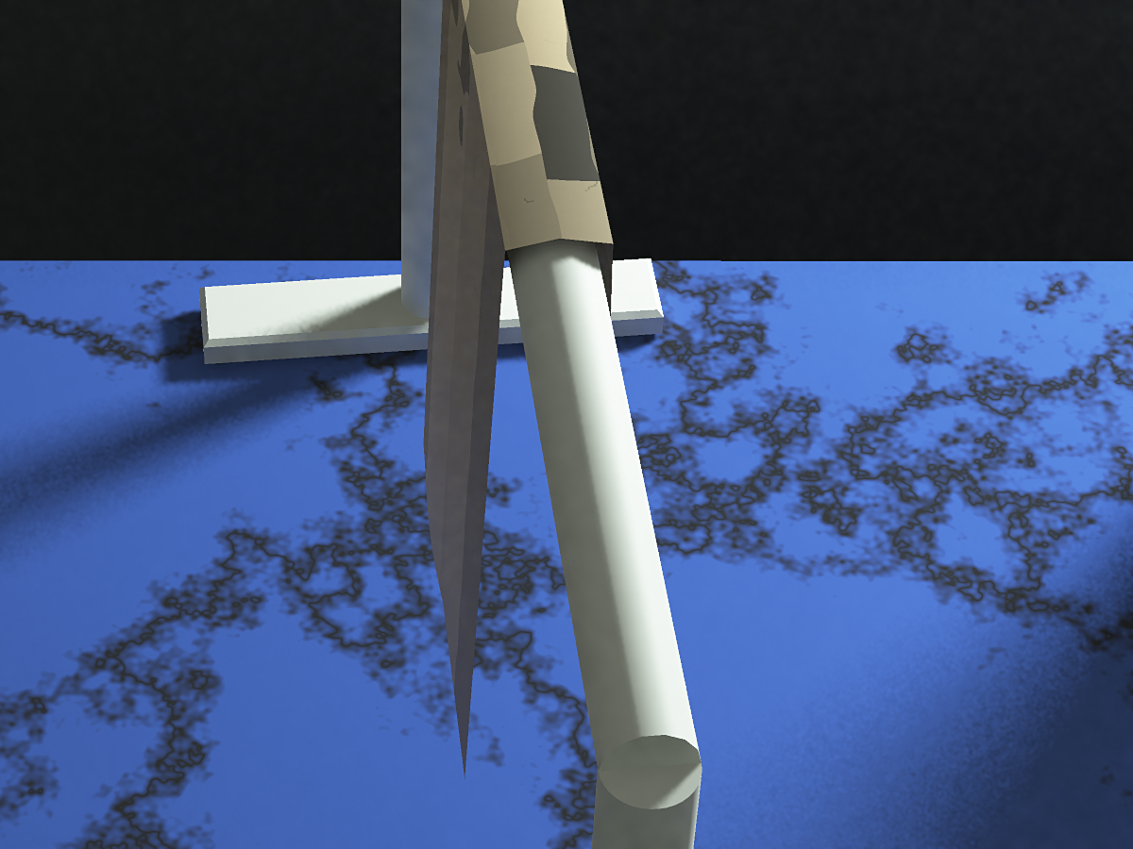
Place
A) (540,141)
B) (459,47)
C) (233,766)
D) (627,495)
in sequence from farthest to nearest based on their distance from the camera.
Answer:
(233,766), (459,47), (540,141), (627,495)

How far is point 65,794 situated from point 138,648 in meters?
0.061

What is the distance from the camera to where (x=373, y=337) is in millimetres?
1083

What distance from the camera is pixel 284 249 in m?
1.344

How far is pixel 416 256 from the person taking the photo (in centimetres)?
106.7

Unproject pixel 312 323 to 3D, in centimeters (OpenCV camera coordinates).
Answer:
(-8.8, -3.5, 108.3)

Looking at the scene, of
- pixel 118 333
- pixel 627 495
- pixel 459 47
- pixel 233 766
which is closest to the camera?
pixel 627 495

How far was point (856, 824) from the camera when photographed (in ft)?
3.143

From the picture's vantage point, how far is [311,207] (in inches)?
52.25

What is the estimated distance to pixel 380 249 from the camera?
1.347 m

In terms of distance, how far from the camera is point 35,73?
1.269 m

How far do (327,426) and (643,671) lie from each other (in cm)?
45.0

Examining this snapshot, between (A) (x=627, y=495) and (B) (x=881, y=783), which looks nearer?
(A) (x=627, y=495)

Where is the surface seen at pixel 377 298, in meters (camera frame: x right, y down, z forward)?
(-0.066, -0.044, 1.093)

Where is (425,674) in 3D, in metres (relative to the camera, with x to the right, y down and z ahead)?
(-0.045, 0.079, 0.992)

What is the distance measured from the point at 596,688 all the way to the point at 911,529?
1.397ft

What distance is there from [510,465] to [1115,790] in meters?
0.230

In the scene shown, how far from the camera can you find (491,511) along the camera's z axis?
1041 millimetres

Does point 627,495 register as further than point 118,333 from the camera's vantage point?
No

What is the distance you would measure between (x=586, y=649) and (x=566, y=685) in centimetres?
35.4

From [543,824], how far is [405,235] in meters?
0.222

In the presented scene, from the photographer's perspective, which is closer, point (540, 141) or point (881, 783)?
point (540, 141)

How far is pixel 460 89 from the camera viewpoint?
0.786m
